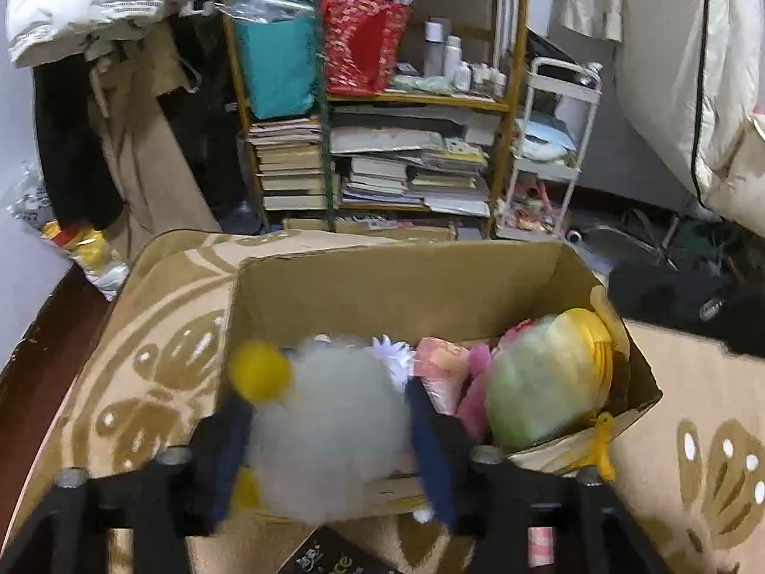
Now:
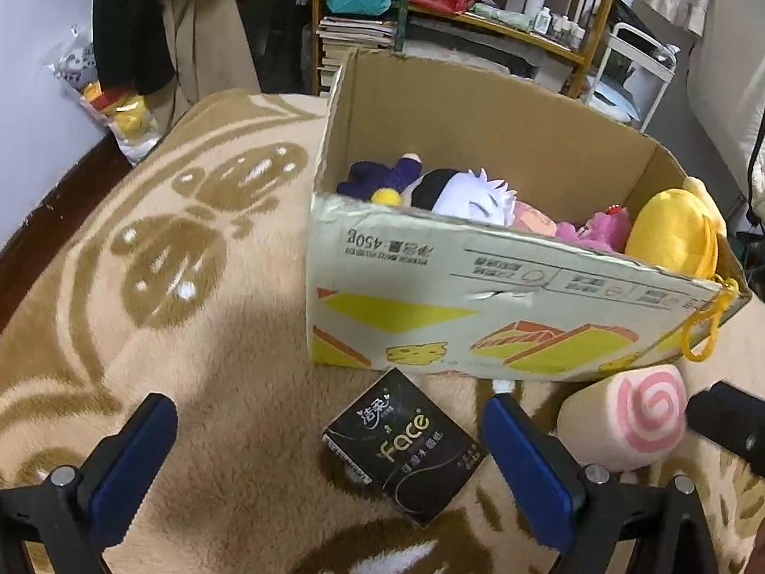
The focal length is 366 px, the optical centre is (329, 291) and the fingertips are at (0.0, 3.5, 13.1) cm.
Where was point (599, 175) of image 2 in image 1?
[506, 293]
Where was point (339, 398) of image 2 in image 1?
[287, 546]
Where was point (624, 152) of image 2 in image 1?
[527, 266]
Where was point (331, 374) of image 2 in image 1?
[279, 528]
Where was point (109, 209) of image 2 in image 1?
[86, 387]
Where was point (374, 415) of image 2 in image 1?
[309, 561]
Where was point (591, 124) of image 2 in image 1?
[487, 256]
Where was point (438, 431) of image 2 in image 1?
[360, 566]
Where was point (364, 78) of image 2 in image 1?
[257, 279]
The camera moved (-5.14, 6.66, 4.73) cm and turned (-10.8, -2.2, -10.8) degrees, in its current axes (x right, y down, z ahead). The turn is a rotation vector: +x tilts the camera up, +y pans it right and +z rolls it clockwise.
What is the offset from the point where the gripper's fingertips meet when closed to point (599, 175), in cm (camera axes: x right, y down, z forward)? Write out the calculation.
Same point in image 1: (506, 293)
Lens distortion: too large to triangulate
Depth by eye ≈ 20.6 cm
Right of the camera ≈ 20.1 cm
Down from the camera ≈ -8.7 cm
Offset = (right, down, depth) − fingertips = (20.1, -8.7, 20.6) − (0.0, 3.5, 13.1) = (20.1, -12.2, 7.5) cm
Between the fingers? no
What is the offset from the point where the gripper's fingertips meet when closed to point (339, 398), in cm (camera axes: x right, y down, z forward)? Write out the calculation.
Same point in image 1: (287, 546)
Lens distortion: too large to triangulate
Depth by eye ≈ 17.7 cm
Right of the camera = (x − centre x) × depth ÷ focal length = (339 − 329) × 17.7 ÷ 366 = 0.5 cm
Down from the camera = (y − centre y) × depth ÷ focal length = (398 − 291) × 17.7 ÷ 366 = 5.2 cm
Offset = (right, down, depth) − fingertips = (0.5, 5.2, 17.7) − (0.0, 3.5, 13.1) = (0.5, 1.7, 4.6) cm
Between the fingers? no
